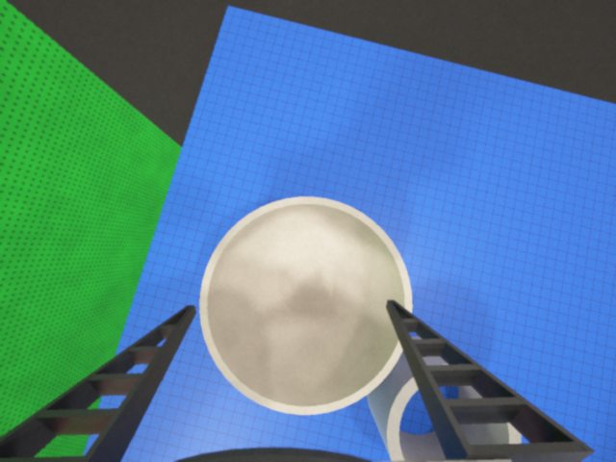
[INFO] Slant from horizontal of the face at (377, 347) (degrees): 77
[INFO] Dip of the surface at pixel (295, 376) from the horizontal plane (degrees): 68
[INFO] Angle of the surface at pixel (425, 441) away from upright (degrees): 0
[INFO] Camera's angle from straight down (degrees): 5
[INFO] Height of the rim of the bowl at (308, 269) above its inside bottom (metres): 0.058
